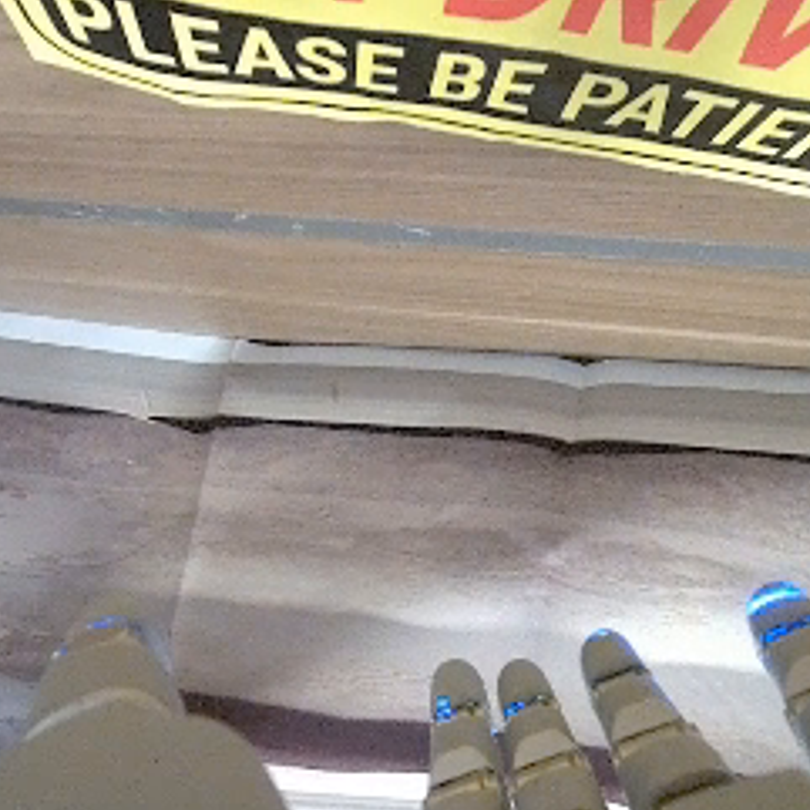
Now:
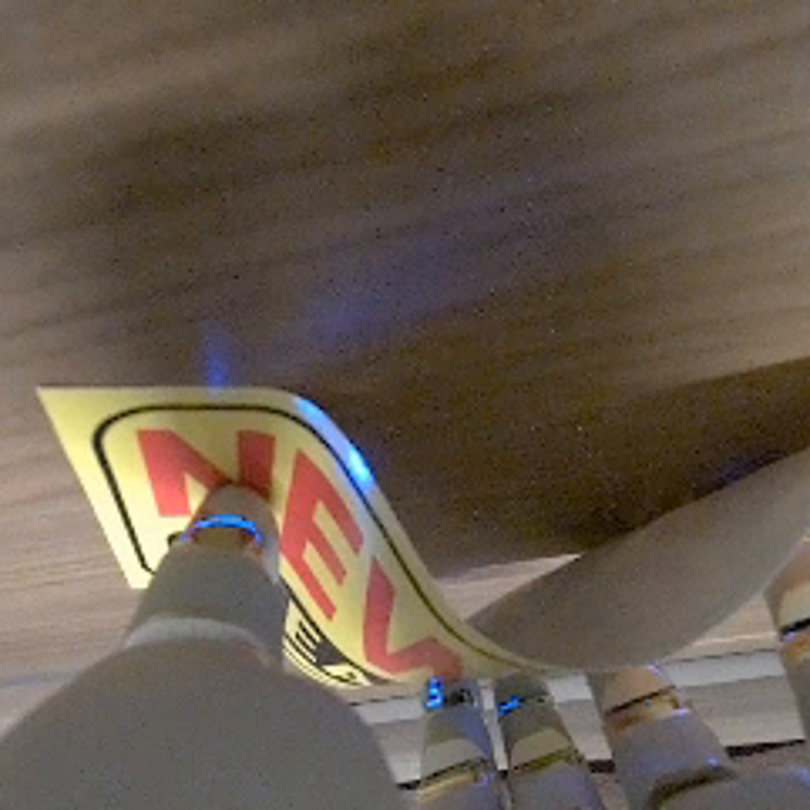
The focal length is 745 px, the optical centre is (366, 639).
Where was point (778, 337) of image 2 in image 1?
out of view
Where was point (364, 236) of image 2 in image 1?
out of view
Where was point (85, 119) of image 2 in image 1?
out of view
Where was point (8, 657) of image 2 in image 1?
out of view
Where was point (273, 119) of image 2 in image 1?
out of view
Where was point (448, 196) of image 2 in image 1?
out of view
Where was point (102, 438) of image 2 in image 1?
out of view
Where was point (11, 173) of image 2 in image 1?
out of view
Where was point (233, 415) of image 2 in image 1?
out of view
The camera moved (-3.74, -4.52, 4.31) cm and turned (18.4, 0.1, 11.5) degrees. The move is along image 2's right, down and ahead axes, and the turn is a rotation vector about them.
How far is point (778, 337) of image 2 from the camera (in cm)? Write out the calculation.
Same point in image 1: out of view, so can't triangulate
Estimated depth ~ 11.5 cm
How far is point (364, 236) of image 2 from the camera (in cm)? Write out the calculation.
Same point in image 1: out of view, so can't triangulate
Estimated depth ~ 8.9 cm
